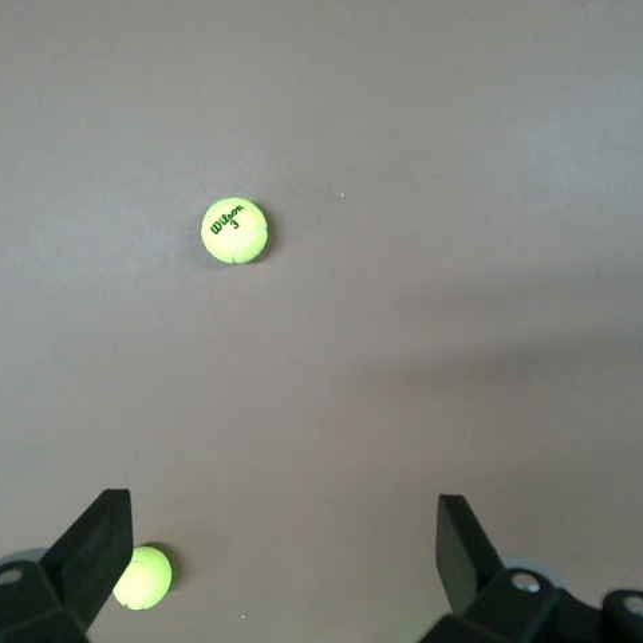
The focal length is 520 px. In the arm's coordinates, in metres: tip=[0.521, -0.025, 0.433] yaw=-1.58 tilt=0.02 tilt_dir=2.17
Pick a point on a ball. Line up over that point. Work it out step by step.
Ball: at (235, 233)
Where the gripper would land: (316, 343)
Offset right in the image ≈ -0.078 m
Offset up in the image ≈ 0.120 m
Image right, in the arm's axes = (cos(yaw), sin(yaw)) = (cos(-1.58), sin(-1.58)) = (-0.009, -1.000)
Image up, in the arm's axes = (-sin(yaw), cos(yaw)) = (1.000, -0.009)
Move = offset right * image right + offset up * image up = -0.078 * (-0.009, -1.000) + 0.120 * (1.000, -0.009) = (0.121, 0.077) m
Goal = tip + move = (0.521, -0.025) + (0.121, 0.077) = (0.642, 0.052) m
Length of the move = sqrt(0.121^2 + 0.077^2) = 0.143 m
Lined up to begin with (within 0.02 m)? 0.143 >= 0.02, so no
